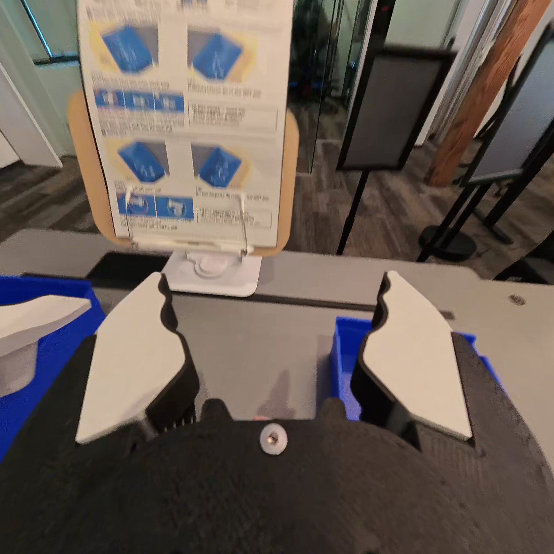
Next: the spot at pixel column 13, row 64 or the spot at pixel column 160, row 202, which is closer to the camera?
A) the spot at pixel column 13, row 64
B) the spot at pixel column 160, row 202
B)
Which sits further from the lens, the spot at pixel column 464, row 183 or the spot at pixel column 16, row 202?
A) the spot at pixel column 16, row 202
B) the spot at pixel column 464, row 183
A)
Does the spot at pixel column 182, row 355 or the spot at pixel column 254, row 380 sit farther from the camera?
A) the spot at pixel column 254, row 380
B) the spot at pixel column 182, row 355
A)
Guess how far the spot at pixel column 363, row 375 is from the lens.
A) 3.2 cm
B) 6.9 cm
B)
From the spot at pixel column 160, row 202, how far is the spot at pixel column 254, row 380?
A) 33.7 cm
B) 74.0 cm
A)
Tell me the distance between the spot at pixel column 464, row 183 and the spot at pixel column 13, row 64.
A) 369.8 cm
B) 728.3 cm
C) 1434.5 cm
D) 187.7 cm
A)
